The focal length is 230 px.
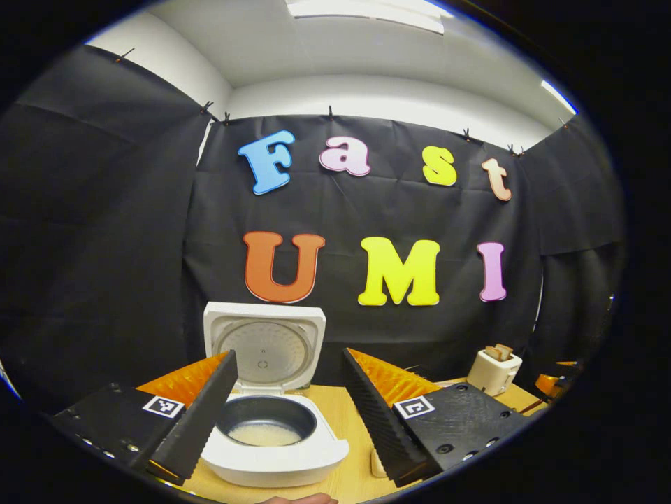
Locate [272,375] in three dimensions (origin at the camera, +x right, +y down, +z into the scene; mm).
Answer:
(-123, 303, 398)

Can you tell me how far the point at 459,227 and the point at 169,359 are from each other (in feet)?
4.786

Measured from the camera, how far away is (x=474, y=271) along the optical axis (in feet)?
2.857

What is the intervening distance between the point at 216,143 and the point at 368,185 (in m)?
0.824

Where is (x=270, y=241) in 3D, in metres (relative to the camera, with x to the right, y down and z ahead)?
(-0.269, -0.052, 0.893)

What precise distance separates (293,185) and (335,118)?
525 mm

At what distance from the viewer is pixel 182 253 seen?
84.5cm

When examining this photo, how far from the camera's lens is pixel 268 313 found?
14.41 inches

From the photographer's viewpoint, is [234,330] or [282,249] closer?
[234,330]

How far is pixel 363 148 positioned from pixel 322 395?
1.199 metres

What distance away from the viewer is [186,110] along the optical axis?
2.286 feet

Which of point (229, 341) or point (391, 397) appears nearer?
point (391, 397)

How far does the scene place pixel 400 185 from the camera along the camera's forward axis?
3.102ft

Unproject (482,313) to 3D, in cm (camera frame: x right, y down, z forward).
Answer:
(69.2, 30.5, 82.8)

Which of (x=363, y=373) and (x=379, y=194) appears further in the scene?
(x=379, y=194)

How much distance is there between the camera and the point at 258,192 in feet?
3.036

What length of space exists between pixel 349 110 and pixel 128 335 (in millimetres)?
1670

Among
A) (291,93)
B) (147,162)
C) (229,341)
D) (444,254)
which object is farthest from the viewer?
(291,93)

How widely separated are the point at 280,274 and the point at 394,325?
1.705 feet

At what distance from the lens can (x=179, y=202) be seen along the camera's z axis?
78.3 centimetres

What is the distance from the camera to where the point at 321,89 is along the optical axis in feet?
3.673

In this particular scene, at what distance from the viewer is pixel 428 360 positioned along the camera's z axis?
79.2 cm

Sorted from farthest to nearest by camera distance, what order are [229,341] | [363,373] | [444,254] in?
[444,254]
[229,341]
[363,373]
